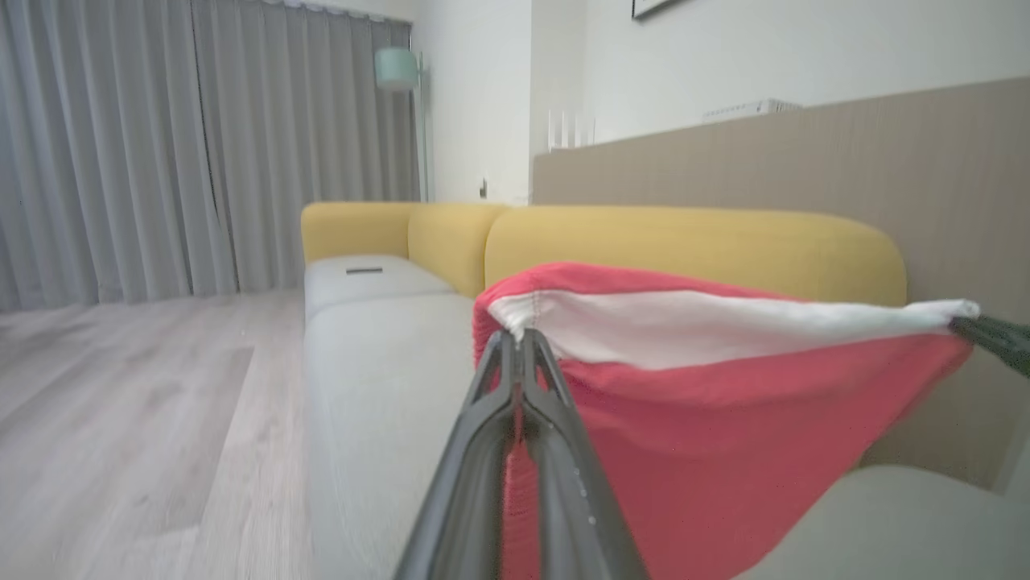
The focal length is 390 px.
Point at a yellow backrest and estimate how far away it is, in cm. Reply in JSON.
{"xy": [809, 256], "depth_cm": 54.3}
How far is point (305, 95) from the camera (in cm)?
289.4
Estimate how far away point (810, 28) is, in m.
0.955
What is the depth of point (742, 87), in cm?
113.0
